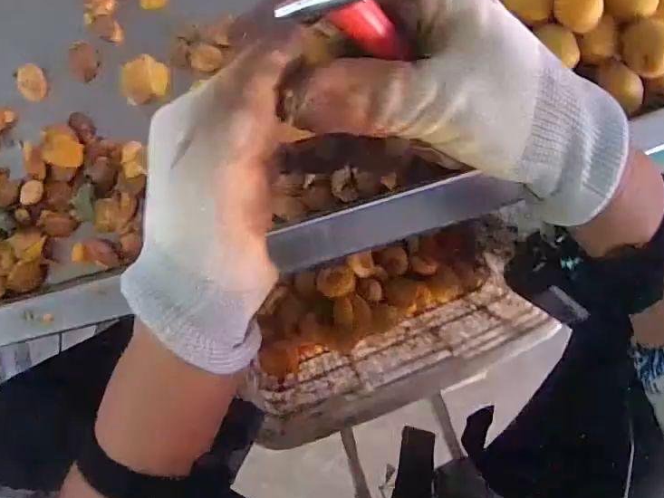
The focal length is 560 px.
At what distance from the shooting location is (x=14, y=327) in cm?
30.4

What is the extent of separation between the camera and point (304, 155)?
1.142 ft

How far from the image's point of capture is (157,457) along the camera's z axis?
0.224 meters

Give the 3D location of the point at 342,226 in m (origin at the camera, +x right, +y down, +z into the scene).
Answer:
(0.006, -0.013, 0.324)

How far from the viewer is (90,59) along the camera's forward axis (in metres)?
0.338

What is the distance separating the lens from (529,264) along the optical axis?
11.09 inches

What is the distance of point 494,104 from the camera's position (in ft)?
0.608

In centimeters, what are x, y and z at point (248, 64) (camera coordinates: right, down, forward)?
(-2.7, -6.0, 17.3)

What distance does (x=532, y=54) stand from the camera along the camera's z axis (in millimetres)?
189

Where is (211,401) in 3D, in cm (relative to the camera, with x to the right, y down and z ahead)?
(-5.3, 7.0, 24.1)

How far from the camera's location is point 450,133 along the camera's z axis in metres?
0.189

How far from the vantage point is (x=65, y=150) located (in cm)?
34.1
